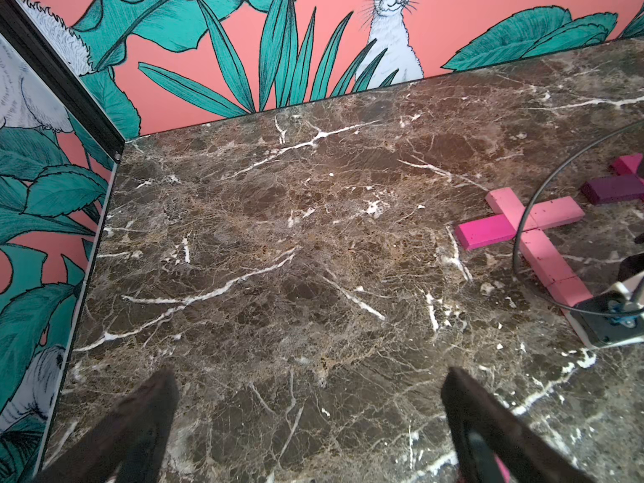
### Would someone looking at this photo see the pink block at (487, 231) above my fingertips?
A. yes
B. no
A

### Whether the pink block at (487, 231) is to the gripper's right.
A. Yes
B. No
A

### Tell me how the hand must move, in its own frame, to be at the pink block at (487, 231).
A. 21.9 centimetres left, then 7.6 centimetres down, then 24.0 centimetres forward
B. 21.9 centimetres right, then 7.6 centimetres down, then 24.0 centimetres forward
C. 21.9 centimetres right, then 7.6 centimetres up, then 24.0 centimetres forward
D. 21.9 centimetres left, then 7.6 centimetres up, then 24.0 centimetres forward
B

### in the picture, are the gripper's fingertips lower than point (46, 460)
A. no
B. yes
A

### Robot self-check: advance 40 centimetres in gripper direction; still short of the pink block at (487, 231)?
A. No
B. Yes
A

